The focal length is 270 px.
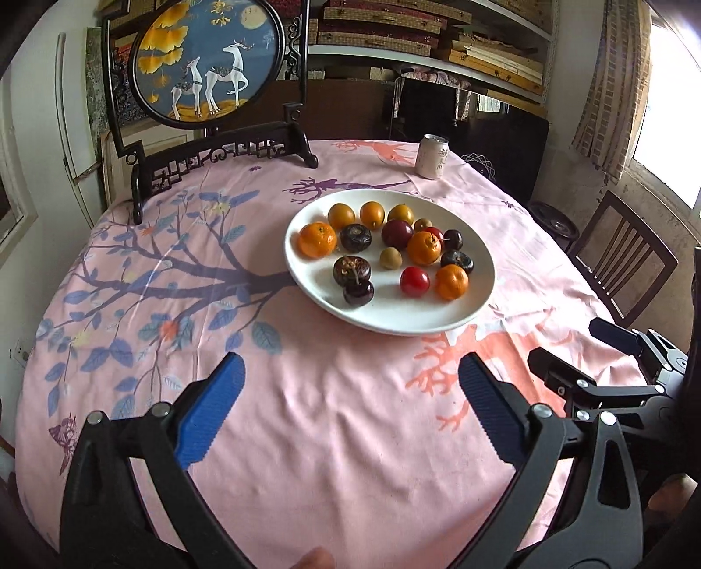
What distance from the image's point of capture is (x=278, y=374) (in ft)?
0.721

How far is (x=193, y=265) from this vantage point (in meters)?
0.304

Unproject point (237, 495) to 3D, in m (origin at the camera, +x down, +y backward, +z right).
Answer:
(0.163, -0.139, -0.085)

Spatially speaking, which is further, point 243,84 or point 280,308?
point 243,84

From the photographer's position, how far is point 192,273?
29.4cm

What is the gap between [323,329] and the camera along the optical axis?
25.7 centimetres

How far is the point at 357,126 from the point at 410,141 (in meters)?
0.258

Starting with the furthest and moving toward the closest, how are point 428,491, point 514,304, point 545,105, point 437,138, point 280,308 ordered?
point 545,105
point 437,138
point 514,304
point 280,308
point 428,491

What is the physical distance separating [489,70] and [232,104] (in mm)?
1281

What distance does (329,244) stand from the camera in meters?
0.302

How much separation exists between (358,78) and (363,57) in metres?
0.124

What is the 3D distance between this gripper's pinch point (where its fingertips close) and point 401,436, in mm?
119

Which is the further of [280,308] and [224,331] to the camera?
[280,308]

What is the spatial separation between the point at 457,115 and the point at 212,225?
1206 millimetres

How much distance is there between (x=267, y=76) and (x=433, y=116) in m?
0.910

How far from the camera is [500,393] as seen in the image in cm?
7.7

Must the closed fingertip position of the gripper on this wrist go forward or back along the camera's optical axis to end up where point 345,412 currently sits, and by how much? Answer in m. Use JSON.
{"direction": "forward", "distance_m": 0.071}

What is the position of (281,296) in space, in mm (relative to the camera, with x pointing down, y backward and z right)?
(19, -280, -73)

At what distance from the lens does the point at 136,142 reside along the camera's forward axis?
0.332 meters

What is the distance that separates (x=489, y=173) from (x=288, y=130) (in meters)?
1.174

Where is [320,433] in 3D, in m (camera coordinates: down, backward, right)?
(0.123, -0.187, -0.024)

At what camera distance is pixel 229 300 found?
270 millimetres

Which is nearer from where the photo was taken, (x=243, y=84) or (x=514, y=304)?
(x=514, y=304)

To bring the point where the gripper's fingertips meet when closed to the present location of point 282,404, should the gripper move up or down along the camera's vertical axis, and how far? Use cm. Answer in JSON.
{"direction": "down", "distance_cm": 7.0}

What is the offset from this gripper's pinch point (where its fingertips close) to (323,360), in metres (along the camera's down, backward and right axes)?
(0.040, -0.104, -0.025)

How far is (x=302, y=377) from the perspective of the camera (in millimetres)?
221

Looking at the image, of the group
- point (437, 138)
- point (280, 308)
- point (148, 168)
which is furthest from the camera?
point (437, 138)
